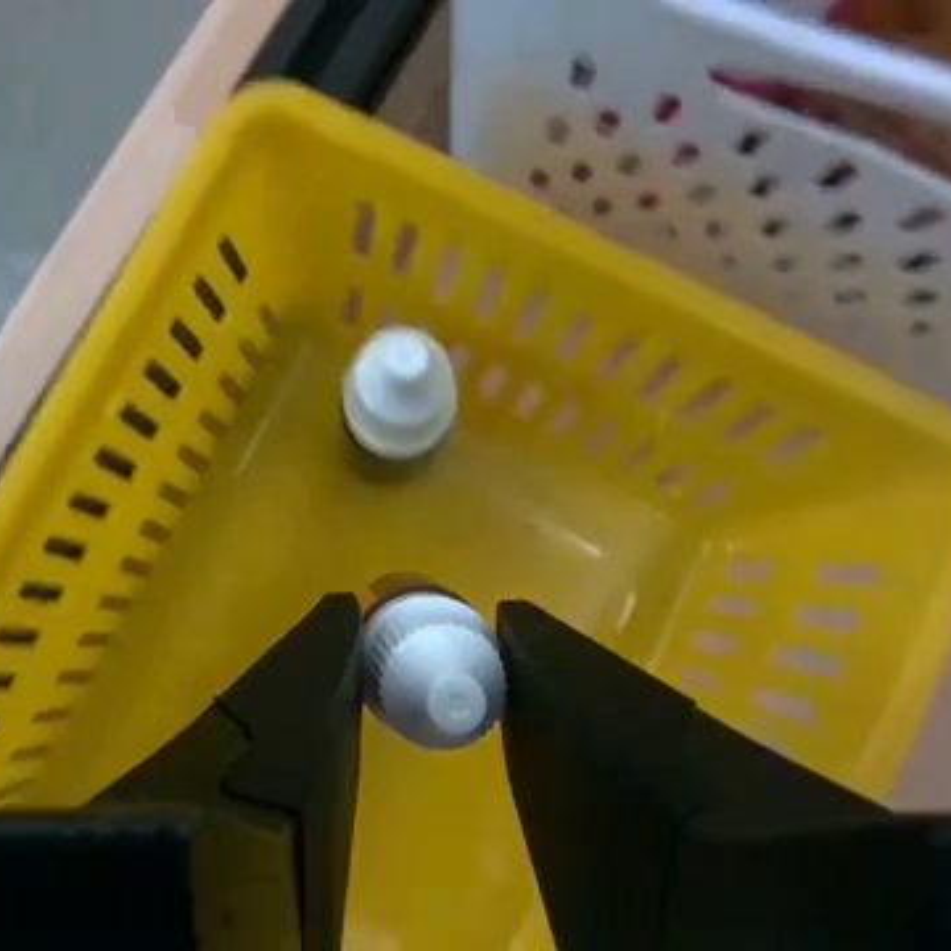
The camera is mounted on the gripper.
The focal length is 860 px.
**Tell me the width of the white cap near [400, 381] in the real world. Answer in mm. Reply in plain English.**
The physical width of the white cap near [400, 381] comes out to 16 mm.

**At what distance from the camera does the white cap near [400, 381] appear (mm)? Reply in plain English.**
Seen from the camera, the white cap near [400, 381] lies at a depth of 119 mm.

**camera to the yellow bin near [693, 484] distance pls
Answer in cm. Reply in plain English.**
The camera sees the yellow bin near [693, 484] at a depth of 14.9 cm.

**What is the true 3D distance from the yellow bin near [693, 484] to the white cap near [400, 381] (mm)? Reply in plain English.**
The distance of the yellow bin near [693, 484] from the white cap near [400, 381] is about 63 mm.

